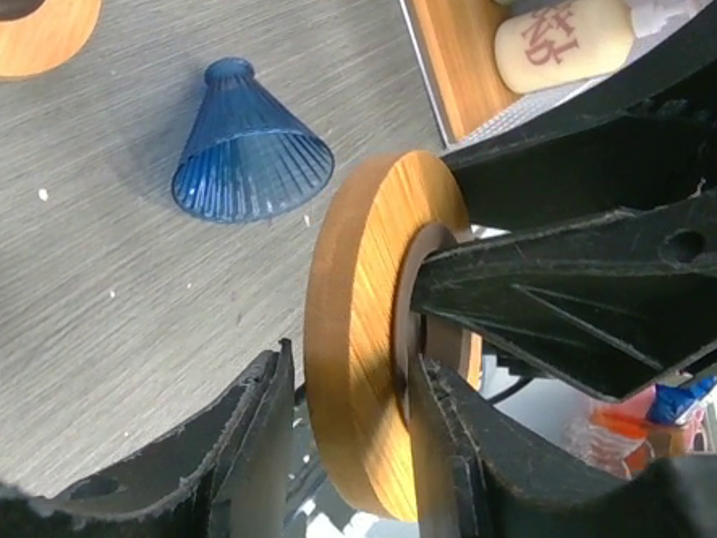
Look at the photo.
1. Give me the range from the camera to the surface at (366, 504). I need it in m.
0.149 m
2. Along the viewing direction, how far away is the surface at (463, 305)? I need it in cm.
17.7 cm
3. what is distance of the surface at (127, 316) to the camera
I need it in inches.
13.9 in
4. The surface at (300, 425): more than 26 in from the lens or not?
No
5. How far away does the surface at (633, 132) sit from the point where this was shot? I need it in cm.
17.9 cm
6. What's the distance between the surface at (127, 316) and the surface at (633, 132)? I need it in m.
0.278 m
